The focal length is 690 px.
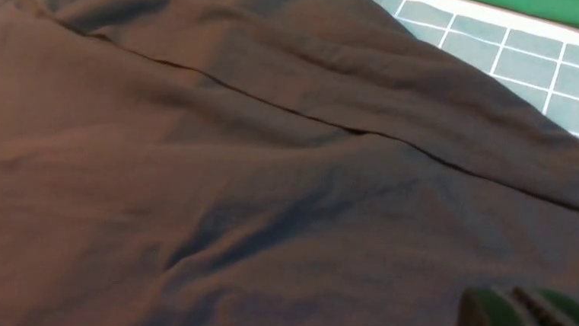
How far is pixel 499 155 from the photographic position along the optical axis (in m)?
0.528

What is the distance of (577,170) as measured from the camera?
52.0 centimetres

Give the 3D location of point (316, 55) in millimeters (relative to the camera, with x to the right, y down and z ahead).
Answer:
(23, -92, 590)

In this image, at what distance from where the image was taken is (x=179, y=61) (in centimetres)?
59.0

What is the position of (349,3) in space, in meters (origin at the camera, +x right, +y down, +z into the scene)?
(0.055, -0.147, 0.639)

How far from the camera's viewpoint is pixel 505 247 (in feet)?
1.568

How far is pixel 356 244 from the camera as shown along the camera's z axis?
0.478m

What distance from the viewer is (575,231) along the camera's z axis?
0.487 metres

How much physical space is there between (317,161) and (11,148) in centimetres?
23.7

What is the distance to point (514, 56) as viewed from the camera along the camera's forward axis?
0.609 metres

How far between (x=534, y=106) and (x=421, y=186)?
0.125m

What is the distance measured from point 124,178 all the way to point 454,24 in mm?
332

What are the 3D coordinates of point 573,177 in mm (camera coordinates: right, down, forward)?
(207, 10, 516)

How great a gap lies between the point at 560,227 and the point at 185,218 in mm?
262

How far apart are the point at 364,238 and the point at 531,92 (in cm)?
20.9

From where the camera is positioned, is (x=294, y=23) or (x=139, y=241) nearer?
(x=139, y=241)

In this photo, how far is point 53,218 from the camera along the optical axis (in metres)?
0.487

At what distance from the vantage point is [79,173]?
0.512 metres

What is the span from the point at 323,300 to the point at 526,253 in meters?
0.143

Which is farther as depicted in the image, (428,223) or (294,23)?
(294,23)
